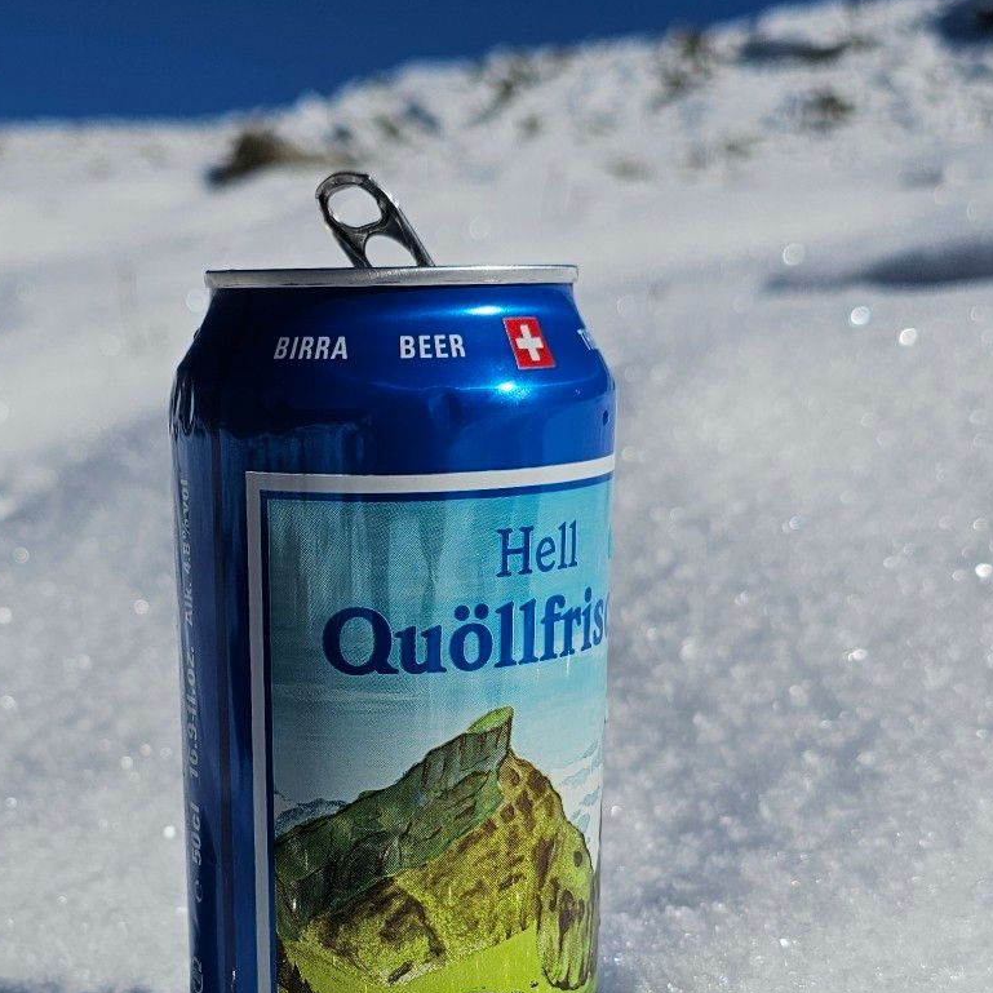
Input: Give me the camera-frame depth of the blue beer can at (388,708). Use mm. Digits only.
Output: 301
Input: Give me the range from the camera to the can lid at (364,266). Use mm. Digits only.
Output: 301
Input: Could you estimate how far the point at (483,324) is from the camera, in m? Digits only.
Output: 0.295
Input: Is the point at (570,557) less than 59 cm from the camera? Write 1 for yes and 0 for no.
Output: 1
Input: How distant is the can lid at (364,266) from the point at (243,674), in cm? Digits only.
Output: 6.3
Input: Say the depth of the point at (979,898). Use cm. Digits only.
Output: 36.0
